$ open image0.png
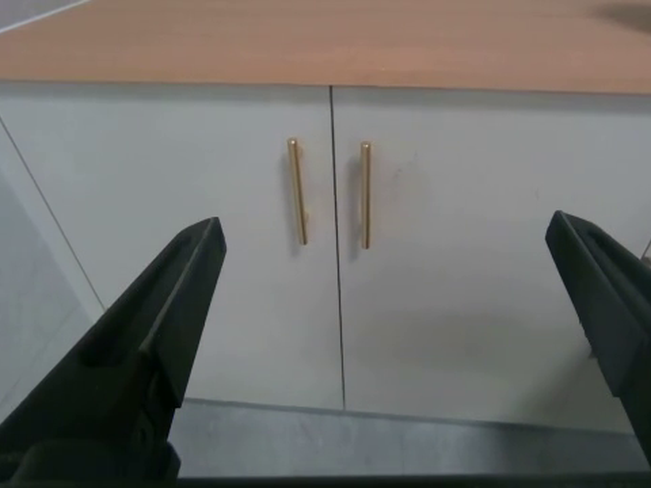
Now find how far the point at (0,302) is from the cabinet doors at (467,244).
roughly 62.7 cm
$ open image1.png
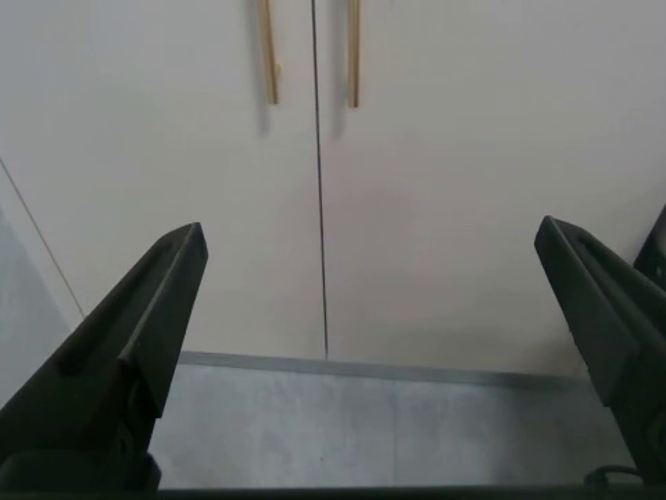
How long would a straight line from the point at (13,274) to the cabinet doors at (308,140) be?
roughly 47.2 cm
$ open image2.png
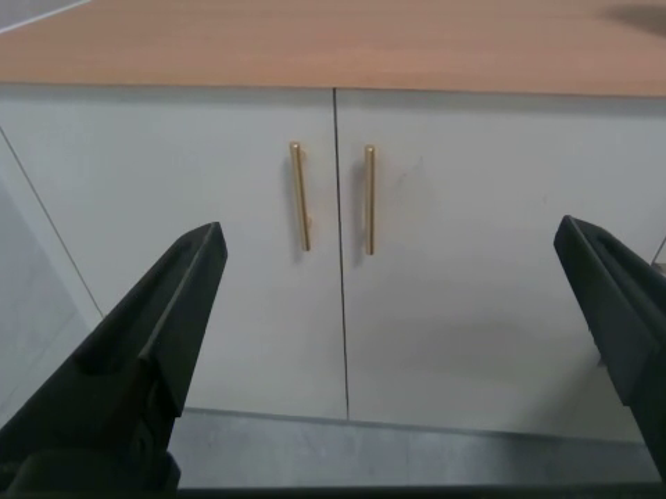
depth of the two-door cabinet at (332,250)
roughly 58.6 cm
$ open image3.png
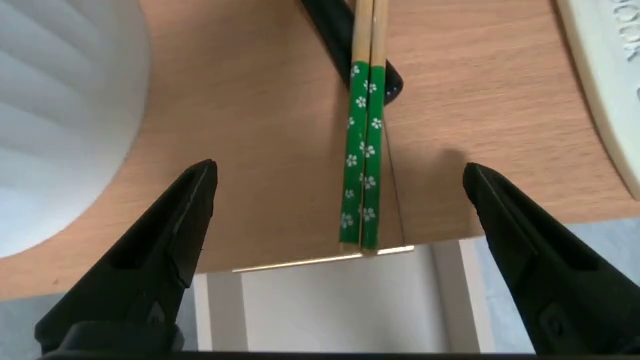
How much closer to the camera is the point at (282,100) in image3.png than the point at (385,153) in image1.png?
32.6 cm
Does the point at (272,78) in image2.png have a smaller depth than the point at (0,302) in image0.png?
yes
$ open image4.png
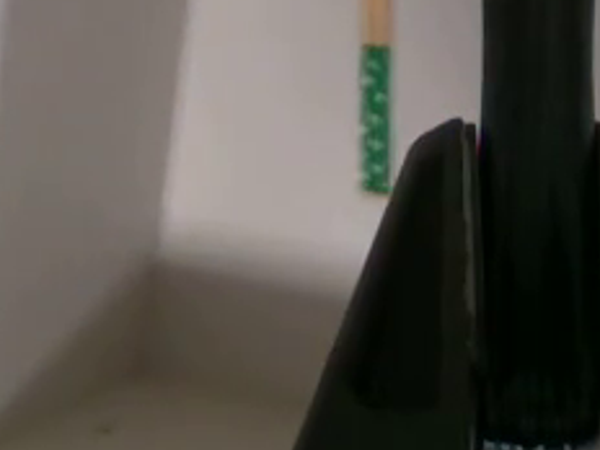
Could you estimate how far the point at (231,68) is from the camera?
roughly 43.2 cm
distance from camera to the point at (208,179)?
roughly 44.4 cm
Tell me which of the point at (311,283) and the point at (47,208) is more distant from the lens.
the point at (311,283)
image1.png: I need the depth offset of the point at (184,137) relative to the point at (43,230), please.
roughly -10.9 cm
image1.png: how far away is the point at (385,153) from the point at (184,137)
roughly 22.6 cm
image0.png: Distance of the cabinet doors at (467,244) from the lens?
roughly 55.4 cm
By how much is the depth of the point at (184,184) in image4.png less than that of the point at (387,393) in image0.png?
35.0 cm
